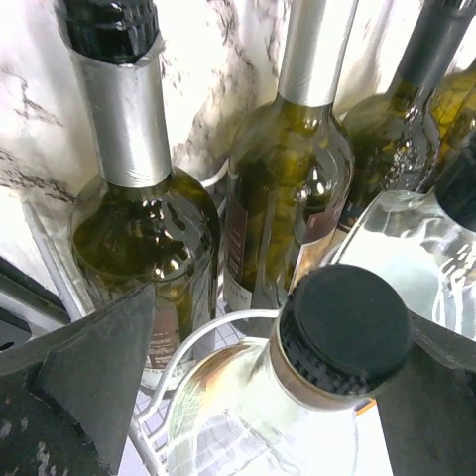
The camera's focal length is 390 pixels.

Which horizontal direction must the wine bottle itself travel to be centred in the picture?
Right
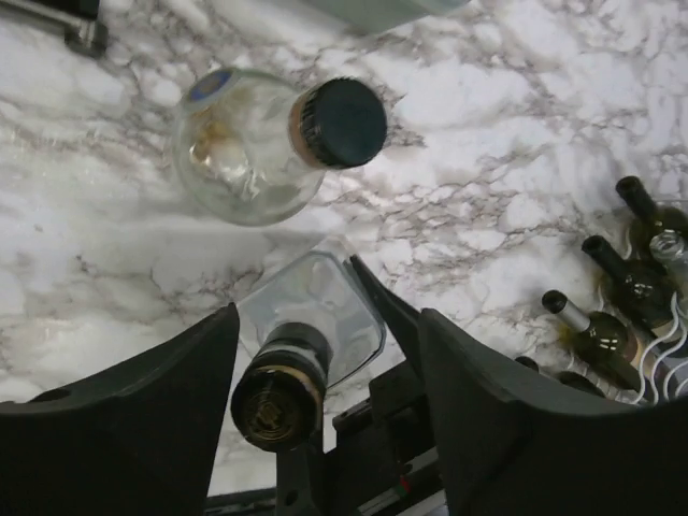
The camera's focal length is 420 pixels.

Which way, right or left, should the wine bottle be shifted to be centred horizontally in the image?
Left
